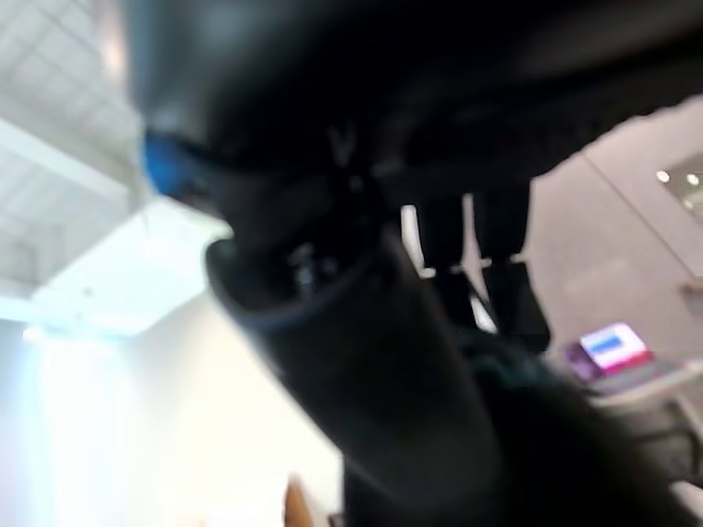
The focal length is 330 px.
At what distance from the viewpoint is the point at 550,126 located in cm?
5.9

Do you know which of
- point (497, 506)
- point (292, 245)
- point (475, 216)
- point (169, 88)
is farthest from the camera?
point (475, 216)

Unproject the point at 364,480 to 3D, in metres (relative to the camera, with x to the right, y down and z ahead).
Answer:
(0.003, 0.053, 0.086)

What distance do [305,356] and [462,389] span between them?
4.0 centimetres

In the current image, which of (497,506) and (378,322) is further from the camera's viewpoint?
(497,506)

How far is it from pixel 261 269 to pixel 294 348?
0.056ft

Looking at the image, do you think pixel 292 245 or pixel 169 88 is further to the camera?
pixel 292 245

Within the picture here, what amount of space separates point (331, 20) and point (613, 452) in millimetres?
111

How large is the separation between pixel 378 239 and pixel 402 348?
0.077ft

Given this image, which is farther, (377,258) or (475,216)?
(475,216)

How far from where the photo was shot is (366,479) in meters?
0.09

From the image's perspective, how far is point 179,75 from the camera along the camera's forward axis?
4.5cm

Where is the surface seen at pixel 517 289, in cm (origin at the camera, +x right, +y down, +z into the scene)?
(6.6, 0.6, 13.1)

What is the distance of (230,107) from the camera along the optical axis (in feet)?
0.16

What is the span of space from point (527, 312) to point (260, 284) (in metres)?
0.11

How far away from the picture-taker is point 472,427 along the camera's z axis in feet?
0.27

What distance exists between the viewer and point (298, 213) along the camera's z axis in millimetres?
63

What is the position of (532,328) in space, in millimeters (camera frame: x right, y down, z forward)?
(70, 21, 128)

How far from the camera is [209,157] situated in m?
0.05

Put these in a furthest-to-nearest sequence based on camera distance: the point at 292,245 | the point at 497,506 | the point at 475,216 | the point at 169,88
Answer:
the point at 475,216 > the point at 497,506 > the point at 292,245 > the point at 169,88

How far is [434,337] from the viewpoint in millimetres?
73

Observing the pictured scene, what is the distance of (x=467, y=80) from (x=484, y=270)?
0.10m

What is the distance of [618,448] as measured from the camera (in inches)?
3.33
